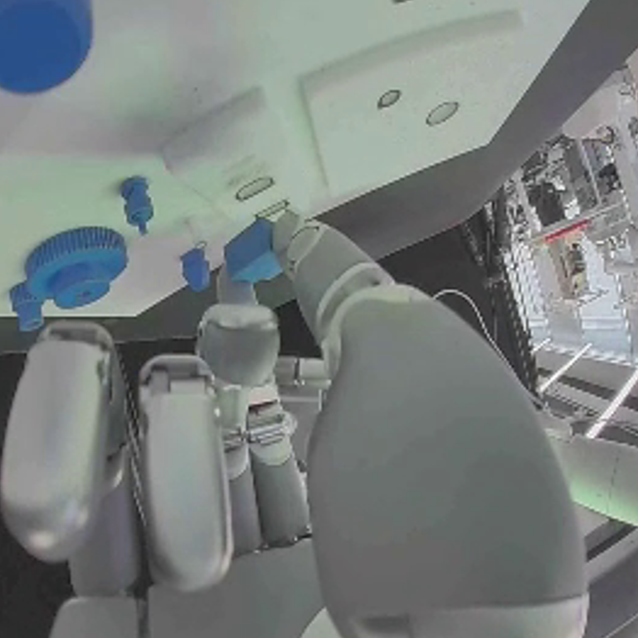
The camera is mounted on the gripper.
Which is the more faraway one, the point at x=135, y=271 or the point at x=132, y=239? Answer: The point at x=135, y=271.
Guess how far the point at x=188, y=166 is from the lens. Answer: 5.4 inches.
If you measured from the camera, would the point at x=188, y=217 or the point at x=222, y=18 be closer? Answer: The point at x=222, y=18.
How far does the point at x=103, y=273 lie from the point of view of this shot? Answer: 6.6 inches.
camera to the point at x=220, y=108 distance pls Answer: 4.9 inches.
